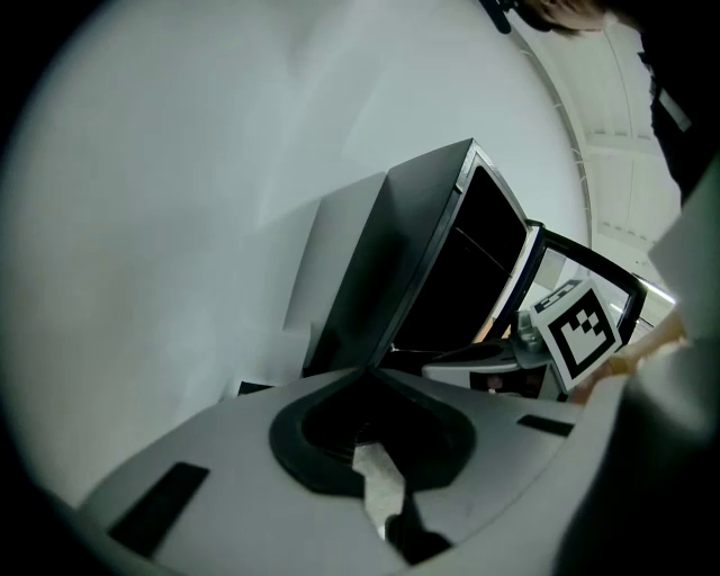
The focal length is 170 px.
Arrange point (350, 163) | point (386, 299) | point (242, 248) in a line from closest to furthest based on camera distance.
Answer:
point (386, 299) < point (242, 248) < point (350, 163)

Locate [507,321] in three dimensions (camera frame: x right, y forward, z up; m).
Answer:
(0.441, 0.422, -0.107)

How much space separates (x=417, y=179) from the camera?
35.4 cm

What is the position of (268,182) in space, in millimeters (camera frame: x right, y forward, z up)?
(-256, 381, 279)

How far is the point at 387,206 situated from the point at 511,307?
47.7 centimetres

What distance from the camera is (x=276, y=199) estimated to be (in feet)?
1.344

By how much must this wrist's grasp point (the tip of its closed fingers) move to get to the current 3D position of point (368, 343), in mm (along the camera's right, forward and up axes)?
(3, 267, -79)

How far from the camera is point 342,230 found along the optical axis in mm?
573

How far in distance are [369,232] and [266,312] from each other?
1.427ft

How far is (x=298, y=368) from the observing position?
63.7 centimetres

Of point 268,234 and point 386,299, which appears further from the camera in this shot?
point 268,234

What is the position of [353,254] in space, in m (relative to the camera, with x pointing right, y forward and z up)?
(-0.035, 0.606, 0.114)

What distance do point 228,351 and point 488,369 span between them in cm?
72.5

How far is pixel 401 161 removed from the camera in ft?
1.727

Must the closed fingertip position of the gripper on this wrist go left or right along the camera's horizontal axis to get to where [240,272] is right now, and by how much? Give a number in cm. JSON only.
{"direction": "left", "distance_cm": 37.6}

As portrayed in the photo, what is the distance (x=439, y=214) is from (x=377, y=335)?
0.268 meters

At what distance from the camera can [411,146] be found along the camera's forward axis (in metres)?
0.510

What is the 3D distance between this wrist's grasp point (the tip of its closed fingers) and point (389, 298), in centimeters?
24.4

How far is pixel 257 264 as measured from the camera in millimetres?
459

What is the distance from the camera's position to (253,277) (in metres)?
0.469

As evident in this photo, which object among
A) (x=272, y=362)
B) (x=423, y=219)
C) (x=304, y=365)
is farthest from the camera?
(x=304, y=365)

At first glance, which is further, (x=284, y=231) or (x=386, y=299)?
(x=284, y=231)

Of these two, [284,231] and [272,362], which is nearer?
[284,231]

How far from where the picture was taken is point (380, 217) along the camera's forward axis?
0.482 metres

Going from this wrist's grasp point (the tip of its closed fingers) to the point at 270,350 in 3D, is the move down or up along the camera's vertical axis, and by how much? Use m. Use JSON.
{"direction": "down", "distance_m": 0.188}

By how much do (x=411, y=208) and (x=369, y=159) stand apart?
0.306 metres

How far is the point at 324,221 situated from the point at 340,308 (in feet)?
1.007
